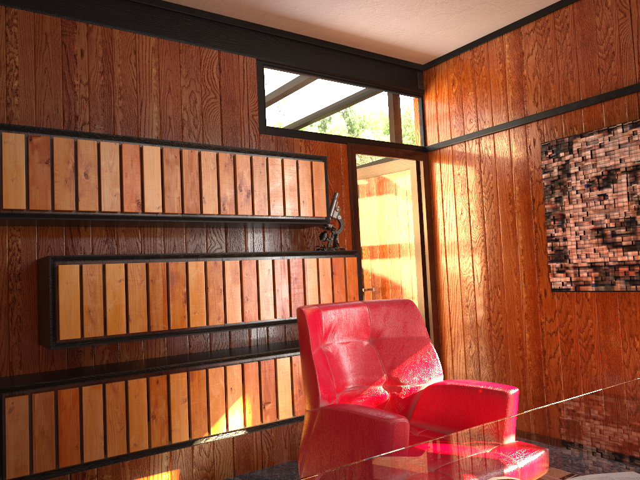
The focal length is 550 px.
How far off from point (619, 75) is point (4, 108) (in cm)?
306

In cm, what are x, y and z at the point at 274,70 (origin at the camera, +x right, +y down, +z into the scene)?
(-28, -104, 340)

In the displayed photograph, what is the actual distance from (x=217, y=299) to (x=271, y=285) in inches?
12.1

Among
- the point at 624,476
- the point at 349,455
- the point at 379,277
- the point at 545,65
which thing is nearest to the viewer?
the point at 624,476

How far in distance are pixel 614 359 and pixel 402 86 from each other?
2.24 metres

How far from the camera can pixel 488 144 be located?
3625mm

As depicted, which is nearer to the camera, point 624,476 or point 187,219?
point 624,476

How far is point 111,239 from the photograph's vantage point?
9.01 feet

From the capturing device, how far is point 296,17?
3238 mm

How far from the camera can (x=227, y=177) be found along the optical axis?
278 cm

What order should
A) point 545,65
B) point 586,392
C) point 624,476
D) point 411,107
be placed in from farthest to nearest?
point 411,107 > point 545,65 > point 586,392 > point 624,476

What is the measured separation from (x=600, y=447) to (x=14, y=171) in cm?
225

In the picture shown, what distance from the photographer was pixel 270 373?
111 inches

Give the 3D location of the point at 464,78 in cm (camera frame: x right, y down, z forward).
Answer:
(99, -111, 379)

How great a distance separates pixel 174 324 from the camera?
257 centimetres

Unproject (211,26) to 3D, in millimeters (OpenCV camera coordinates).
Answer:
(-616, -1212, 3147)

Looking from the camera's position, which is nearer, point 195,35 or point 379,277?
point 195,35

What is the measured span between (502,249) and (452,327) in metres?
0.70

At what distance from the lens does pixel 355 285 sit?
10.5 feet

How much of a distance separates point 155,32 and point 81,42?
1.29 ft

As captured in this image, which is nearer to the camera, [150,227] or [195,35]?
[150,227]

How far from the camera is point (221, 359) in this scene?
2.71m

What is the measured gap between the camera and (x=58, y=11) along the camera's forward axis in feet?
8.81
